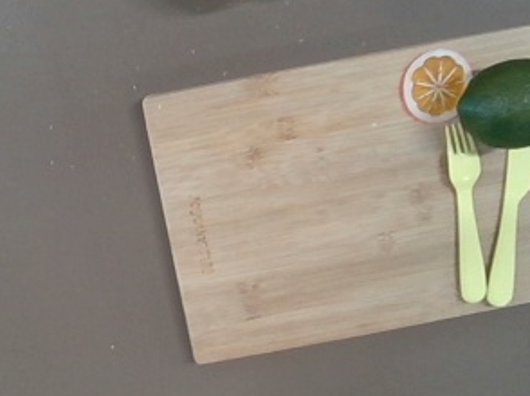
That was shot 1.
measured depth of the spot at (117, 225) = 587mm.
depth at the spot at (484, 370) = 664mm.
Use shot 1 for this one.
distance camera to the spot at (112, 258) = 592mm.
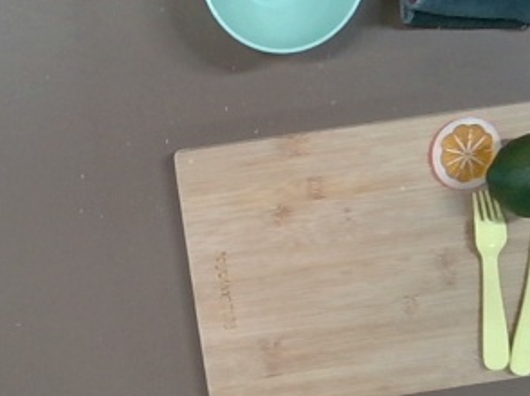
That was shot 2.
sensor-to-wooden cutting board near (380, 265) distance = 599mm.
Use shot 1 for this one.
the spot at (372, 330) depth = 628mm.
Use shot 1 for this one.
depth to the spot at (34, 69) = 548mm.
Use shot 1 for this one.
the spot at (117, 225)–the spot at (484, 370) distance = 362mm.
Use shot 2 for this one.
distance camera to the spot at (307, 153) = 575mm.
